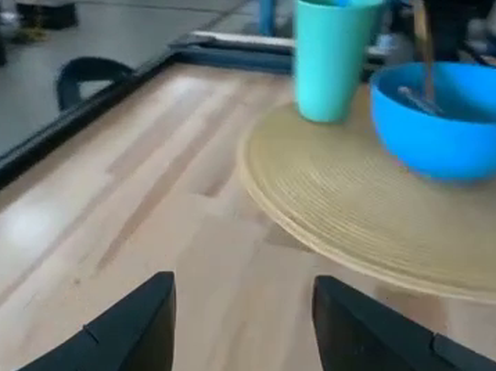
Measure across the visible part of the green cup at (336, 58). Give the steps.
Physical size ~ 12.0 cm
Opposite edges: (334, 121), (339, 6)
Size in pixels = sqrt((339 - 334)**2 + (121 - 6)**2) = 115 px
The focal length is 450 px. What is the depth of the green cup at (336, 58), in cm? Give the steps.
Distance from the camera = focal length * physical size / size in pixels = 450 * 12.0 / 115 = 47.0 cm
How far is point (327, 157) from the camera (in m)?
0.458
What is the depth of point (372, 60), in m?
0.648
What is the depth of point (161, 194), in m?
0.413
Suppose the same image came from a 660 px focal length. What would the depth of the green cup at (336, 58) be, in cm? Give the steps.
Distance from the camera = focal length * physical size / size in pixels = 660 * 12.0 / 115 = 68.9 cm
